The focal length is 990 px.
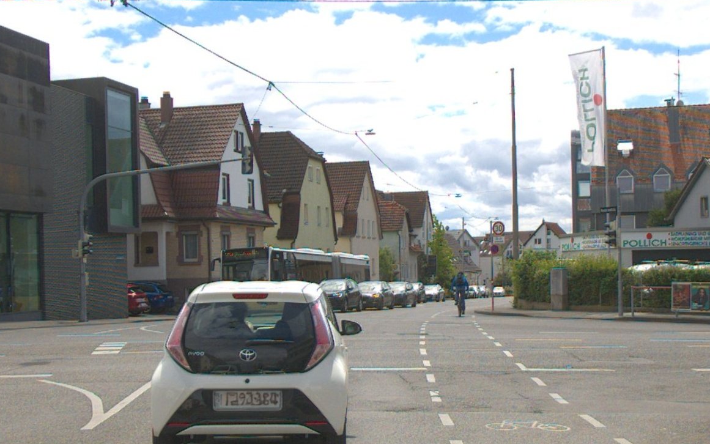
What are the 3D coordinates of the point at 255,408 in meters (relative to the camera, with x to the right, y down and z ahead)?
(-0.76, 1.37, 7.53)

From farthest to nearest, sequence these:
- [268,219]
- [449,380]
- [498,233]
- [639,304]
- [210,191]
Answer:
1. [268,219]
2. [210,191]
3. [498,233]
4. [639,304]
5. [449,380]

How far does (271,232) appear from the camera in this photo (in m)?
65.6

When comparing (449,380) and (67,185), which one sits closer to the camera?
(449,380)

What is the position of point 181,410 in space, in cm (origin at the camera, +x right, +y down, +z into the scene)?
(-133, 138, 753)

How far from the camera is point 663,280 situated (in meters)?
34.6

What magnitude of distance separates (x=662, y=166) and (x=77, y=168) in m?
43.8

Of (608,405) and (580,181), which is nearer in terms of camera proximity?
(608,405)

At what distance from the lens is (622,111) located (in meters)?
75.5

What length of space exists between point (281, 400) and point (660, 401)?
23.4 feet

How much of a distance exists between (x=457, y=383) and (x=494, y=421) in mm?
3685

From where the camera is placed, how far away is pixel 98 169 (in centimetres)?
4188

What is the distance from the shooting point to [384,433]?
971cm

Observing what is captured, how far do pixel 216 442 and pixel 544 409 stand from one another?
17.7 ft

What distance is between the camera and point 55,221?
3867cm

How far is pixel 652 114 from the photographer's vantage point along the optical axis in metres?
74.8

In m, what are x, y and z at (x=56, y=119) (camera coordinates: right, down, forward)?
(-11.69, -3.80, 39.02)

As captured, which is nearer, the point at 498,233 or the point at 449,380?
the point at 449,380

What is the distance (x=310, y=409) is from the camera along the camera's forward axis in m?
7.49

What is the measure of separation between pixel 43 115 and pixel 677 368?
27144mm

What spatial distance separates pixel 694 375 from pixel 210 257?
126 ft

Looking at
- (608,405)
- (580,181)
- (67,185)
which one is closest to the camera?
(608,405)

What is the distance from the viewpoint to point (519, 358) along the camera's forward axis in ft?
59.1
